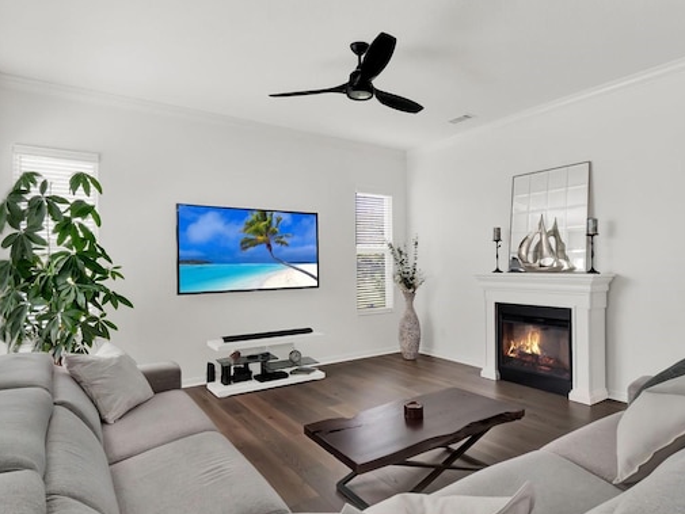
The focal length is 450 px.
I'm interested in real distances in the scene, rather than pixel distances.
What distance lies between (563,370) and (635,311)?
0.83m

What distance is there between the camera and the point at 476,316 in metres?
5.15

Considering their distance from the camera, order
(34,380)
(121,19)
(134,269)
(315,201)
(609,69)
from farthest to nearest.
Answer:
1. (315,201)
2. (134,269)
3. (609,69)
4. (121,19)
5. (34,380)

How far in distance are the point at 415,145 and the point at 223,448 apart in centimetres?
479

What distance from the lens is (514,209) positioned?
4686mm

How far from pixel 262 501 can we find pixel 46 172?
3734 mm

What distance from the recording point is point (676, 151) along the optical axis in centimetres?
340

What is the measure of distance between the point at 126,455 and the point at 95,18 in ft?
8.54

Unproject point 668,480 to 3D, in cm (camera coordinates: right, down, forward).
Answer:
(65, 45, 84)

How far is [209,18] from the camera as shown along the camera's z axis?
2.89 metres

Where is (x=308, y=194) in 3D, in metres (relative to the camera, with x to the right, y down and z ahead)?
(-0.39, -0.74, 5.36)

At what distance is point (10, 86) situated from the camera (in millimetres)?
3886

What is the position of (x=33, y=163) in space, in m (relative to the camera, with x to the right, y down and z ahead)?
(-2.63, -0.80, 4.02)

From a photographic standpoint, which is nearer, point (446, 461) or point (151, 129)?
point (446, 461)

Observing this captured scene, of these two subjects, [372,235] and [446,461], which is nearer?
[446,461]

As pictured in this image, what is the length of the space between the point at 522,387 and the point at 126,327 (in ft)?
12.6

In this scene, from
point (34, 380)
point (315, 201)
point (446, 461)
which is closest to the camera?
point (34, 380)

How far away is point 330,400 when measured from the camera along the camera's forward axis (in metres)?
4.01

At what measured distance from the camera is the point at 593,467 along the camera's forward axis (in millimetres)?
1670

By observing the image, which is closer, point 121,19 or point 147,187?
point 121,19

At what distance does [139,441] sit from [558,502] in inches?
70.8

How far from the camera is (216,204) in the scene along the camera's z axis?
15.8 ft

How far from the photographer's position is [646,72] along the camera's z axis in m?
3.50
